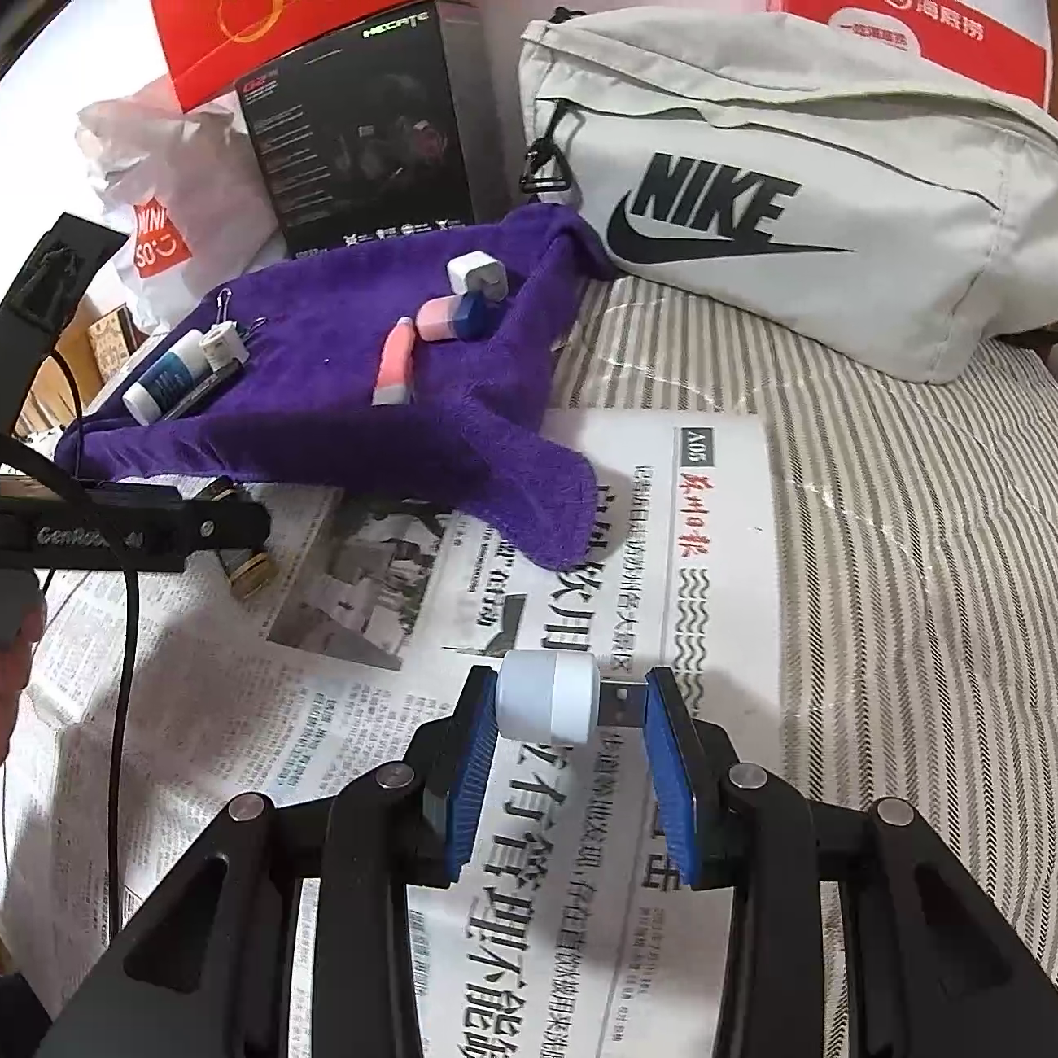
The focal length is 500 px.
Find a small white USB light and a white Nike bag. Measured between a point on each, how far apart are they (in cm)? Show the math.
Small white USB light: at (549, 698), depth ≈ 10.5 cm
White Nike bag: at (822, 212), depth ≈ 17.1 cm
Difference across the image ≈ 22.5 cm
Depth difference = 17.1 - 10.5 = 6.6 cm
Straight-line distance = sqrt(difference across the image^2 + depth difference^2) = sqrt(22.5^2 + 6.6^2) = 23.4 cm
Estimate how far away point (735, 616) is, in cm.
14.5
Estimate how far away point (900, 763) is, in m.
0.12
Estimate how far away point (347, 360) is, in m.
0.25
